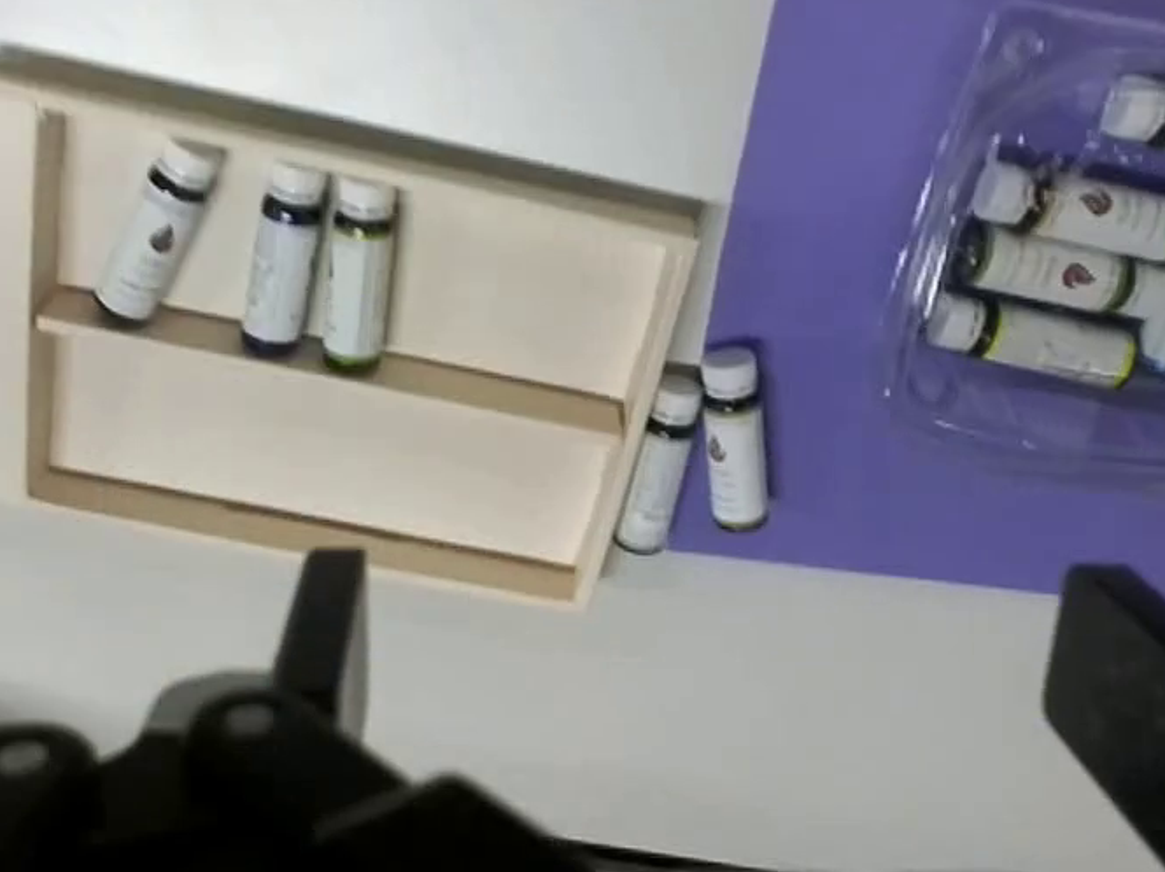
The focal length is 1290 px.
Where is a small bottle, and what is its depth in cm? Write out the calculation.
Pixel: (162, 226)
Endpoints: (116, 322), (197, 147)
Apparent size = √((197 - 116)² + (322 - 147)²) = 193 px
Physical size ≈ 8.0 cm
Distance from the camera = focal length × physical size / apparent size = 1290 × 8.0 / 193 = 53.5 cm
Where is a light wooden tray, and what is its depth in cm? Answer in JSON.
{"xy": [442, 463], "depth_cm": 56.6}
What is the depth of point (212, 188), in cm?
50.8
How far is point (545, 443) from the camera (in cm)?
55.9
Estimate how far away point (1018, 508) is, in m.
0.57
